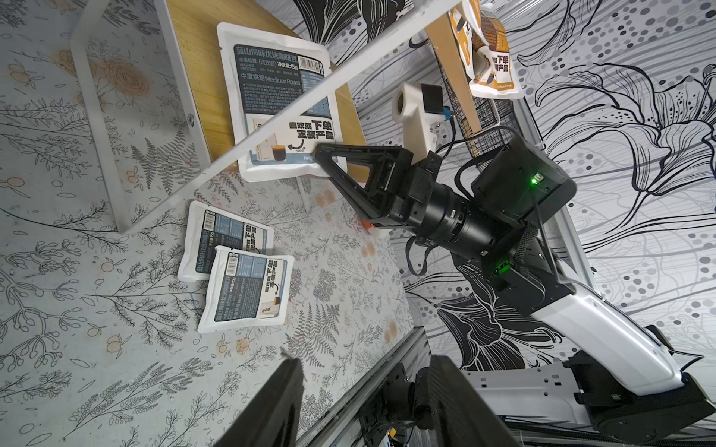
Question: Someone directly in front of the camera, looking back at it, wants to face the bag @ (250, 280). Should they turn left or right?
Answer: right

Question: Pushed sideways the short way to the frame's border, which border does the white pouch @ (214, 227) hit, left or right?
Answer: left

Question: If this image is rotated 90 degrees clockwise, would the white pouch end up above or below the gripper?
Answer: above

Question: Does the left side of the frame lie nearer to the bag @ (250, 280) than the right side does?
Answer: yes

